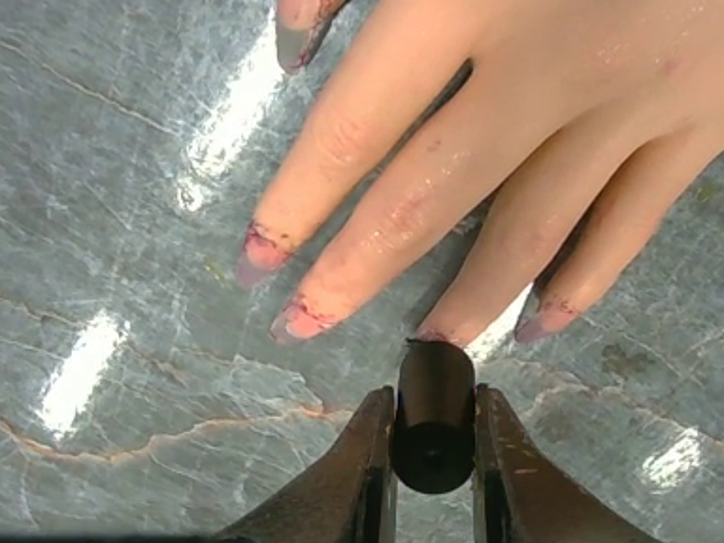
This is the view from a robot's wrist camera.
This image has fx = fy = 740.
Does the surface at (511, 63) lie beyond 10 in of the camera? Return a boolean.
false
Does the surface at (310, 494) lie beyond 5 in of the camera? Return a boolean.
false
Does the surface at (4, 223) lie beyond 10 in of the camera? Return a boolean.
false
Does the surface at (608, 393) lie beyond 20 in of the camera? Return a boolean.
false
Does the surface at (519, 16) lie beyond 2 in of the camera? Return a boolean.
true
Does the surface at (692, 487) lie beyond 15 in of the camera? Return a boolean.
false
